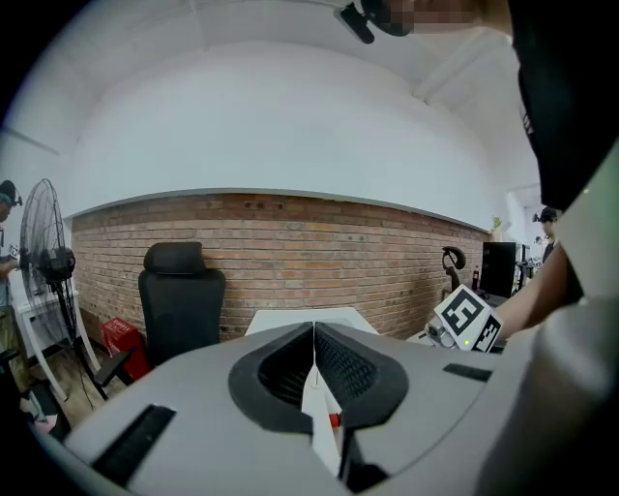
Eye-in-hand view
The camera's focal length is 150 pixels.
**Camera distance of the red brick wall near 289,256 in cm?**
Around 85.2 centimeters.

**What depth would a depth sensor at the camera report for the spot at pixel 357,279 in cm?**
About 94.1 centimeters from the camera.

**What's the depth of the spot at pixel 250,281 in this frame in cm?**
Somewhere near 81.2 centimeters.

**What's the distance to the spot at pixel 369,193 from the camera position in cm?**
It's about 79.7 centimeters away.

